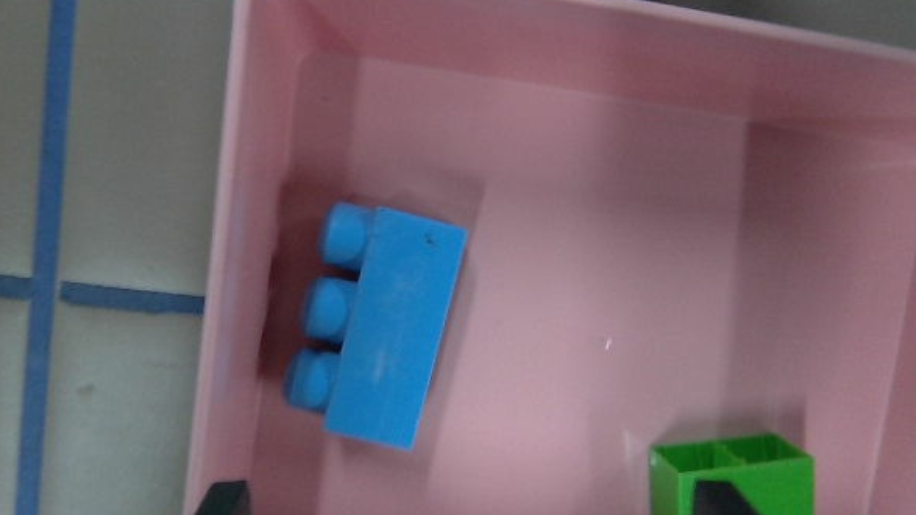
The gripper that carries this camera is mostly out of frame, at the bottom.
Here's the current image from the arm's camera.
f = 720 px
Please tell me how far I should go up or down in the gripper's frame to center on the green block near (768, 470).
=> Shift 6.5 centimetres down.
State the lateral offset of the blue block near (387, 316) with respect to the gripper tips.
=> Something like 2.7 centimetres to the left.
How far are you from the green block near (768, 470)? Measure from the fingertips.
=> Roughly 21.8 centimetres.
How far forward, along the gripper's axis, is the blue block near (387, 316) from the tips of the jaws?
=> 14.1 centimetres more.
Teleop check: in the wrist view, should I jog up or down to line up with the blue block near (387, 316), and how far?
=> You need 0.7 centimetres up.
